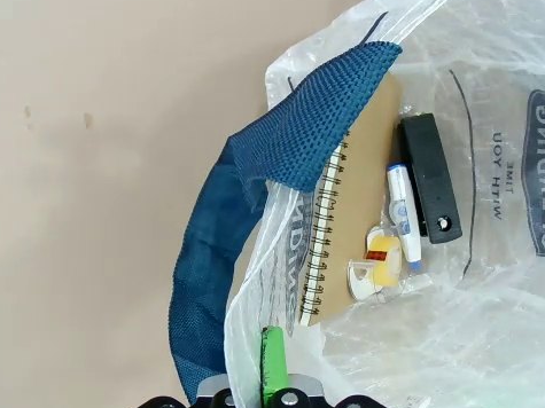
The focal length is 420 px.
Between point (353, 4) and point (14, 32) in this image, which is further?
point (353, 4)

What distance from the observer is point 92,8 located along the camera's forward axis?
12.64 inches

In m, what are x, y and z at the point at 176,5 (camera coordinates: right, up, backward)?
(-0.086, 0.180, -0.339)

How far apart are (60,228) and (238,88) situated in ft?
0.656

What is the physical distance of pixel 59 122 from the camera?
0.324 m

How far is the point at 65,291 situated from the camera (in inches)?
13.28

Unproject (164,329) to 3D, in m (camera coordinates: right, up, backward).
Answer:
(-0.100, -0.115, -0.362)

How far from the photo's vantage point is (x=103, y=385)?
35.2 cm

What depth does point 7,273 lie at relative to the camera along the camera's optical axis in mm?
323

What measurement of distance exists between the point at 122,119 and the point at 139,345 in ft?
0.674

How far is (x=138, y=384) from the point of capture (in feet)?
1.182

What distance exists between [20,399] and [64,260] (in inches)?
6.39

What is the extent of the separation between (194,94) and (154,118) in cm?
4.1

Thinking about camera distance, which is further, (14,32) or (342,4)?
(342,4)

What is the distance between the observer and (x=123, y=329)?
353mm

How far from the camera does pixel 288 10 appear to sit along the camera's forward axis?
36.2 centimetres
